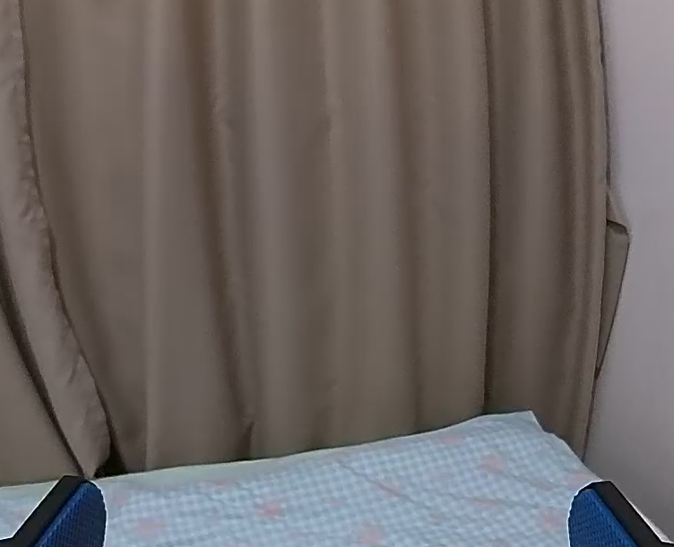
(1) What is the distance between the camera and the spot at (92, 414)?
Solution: 0.903 m
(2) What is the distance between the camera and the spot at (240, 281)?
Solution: 0.913 m
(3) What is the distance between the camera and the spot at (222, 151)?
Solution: 0.839 m
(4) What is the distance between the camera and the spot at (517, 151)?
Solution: 0.958 m
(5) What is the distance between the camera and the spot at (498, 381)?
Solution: 1.122 m
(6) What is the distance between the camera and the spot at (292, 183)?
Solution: 0.852 m
